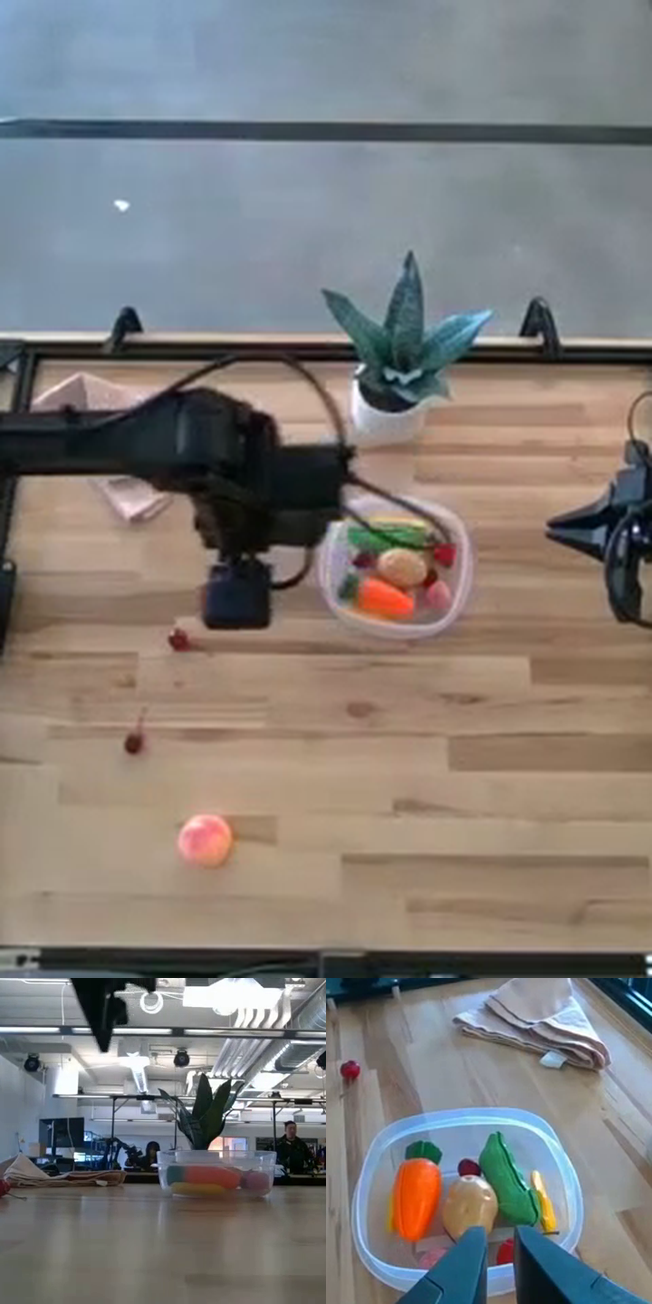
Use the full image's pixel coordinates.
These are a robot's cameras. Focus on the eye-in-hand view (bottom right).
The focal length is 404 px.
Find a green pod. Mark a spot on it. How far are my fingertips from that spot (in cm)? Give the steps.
Where the fingertips would meet: at (501, 1244), depth ≈ 10.9 cm
Green pod: at (510, 1179), depth ≈ 34.3 cm
Forward = object depth − fingertip depth = 34.3 − 10.9 = 23.4 cm
Right of the fingertips ≈ 3.0 cm
Down from the fingertips ≈ -1.5 cm
Total distance = √(forward² + right² + down²) = √(23.4² + 3.0² + (-1.5)²) = 23.6 cm
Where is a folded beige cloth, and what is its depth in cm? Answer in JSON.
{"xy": [540, 1012], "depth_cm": 60.5}
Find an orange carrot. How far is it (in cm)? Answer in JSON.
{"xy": [416, 1192], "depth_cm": 34.0}
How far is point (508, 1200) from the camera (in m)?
0.337
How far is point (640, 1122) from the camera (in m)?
0.439
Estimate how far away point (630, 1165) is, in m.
0.395
